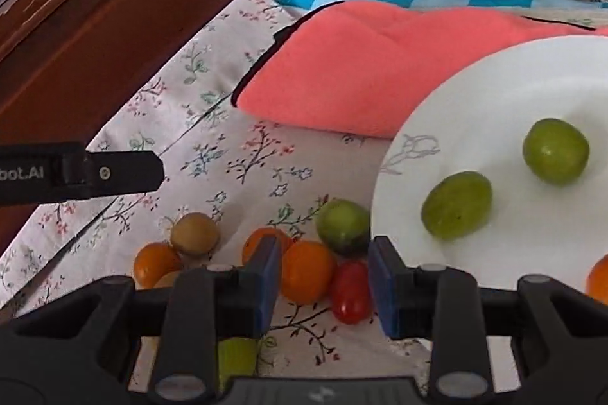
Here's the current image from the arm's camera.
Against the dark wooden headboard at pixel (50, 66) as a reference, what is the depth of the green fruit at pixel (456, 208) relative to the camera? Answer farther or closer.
Closer
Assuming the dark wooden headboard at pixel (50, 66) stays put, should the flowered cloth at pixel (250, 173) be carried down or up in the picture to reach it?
Up
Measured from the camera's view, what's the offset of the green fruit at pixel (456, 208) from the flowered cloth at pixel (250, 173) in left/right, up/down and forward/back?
Right 4.3 inches, down 0.3 inches and back 4.6 inches
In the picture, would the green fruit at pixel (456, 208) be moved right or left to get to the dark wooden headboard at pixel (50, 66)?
Left
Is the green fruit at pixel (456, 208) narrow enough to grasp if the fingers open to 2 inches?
Yes
